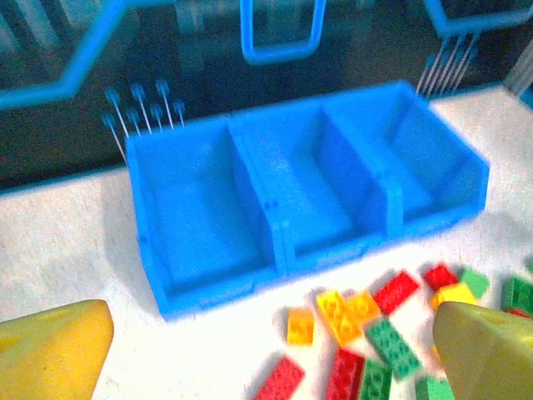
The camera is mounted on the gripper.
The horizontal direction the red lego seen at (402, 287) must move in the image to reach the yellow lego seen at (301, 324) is left.
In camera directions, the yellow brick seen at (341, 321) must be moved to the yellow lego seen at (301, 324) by 5.0 cm left, 0.3 cm down and 0.2 cm back.
